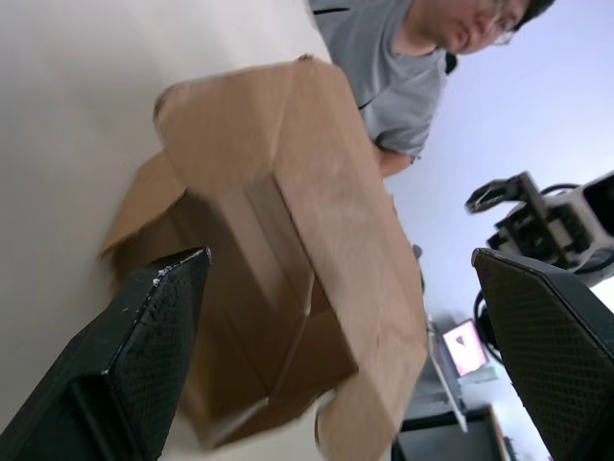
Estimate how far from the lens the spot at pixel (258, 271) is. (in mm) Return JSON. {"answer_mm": 168}
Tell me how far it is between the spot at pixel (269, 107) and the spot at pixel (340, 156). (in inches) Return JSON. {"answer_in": 1.2}
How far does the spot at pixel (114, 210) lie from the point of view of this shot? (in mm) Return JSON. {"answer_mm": 118}
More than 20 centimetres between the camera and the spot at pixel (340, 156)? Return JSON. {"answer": false}
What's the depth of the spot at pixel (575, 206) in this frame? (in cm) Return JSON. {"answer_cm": 27.0}
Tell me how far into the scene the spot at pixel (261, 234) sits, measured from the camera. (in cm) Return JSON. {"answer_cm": 17.0}
